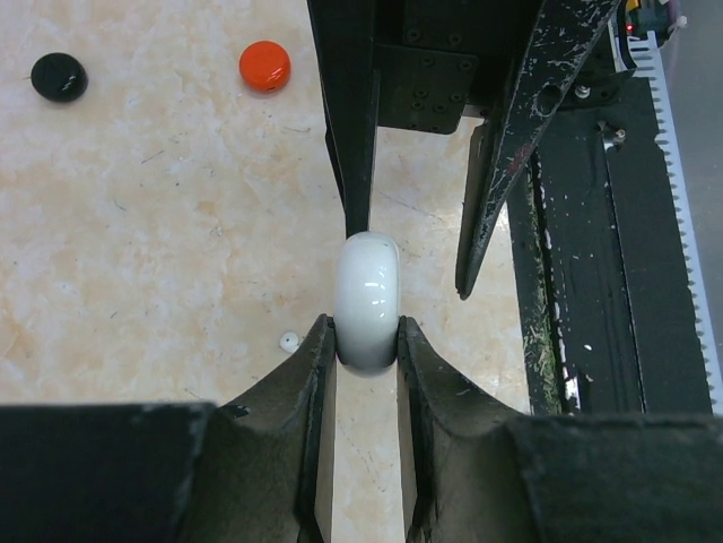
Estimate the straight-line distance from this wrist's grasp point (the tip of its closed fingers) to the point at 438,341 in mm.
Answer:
242

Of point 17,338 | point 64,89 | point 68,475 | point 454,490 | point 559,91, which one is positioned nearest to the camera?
point 68,475

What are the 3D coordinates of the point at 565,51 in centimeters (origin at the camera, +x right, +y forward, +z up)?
(5.9, 13.0, 6.6)

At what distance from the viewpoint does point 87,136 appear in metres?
0.428

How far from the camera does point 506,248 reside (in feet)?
1.287

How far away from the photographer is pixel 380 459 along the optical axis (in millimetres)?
363

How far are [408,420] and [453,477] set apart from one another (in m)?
0.058

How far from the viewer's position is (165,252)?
402 mm

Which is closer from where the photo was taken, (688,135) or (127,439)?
(127,439)

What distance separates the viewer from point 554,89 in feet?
0.453

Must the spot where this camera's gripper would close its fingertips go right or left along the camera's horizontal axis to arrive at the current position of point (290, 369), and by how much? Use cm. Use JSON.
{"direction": "left", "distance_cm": 1.8}

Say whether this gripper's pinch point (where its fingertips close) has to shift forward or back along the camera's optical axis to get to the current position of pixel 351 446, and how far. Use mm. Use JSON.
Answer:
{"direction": "forward", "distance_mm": 216}

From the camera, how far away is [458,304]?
0.385 meters

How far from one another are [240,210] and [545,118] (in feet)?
1.040

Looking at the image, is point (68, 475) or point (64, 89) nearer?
point (68, 475)

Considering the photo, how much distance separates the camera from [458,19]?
147 millimetres

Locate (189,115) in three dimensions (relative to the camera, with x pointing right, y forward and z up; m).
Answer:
(-0.174, 0.428, 0.152)

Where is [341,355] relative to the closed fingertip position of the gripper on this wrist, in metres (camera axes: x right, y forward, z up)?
(-0.009, -0.015, -0.006)

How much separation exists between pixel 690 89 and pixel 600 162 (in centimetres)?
11.5

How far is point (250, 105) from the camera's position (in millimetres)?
427

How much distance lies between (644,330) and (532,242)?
0.118m

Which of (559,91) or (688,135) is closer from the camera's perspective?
(559,91)

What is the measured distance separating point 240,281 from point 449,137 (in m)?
0.234

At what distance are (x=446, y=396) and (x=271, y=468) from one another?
1.56 inches

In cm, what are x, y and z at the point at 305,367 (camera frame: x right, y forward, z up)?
(-1.4, 10.0, -2.2)

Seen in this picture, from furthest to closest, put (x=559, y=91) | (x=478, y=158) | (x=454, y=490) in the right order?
(x=478, y=158) → (x=559, y=91) → (x=454, y=490)

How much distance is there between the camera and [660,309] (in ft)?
1.220
